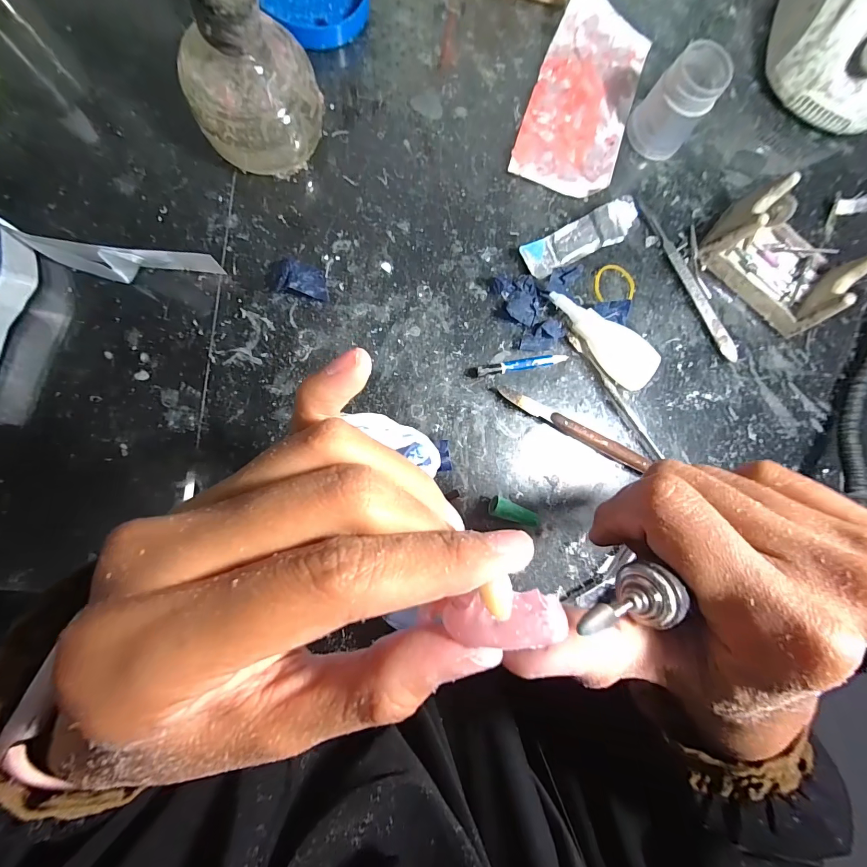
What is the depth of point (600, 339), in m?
0.26
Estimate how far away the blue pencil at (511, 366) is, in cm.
26.2
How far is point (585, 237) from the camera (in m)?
0.26
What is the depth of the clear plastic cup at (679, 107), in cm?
26.7
